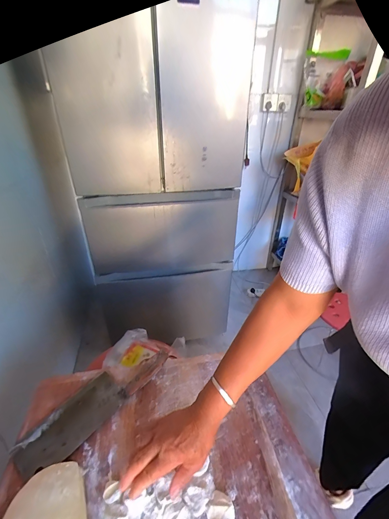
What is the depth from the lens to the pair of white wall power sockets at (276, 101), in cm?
146.6
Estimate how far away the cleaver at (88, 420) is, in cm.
49.7
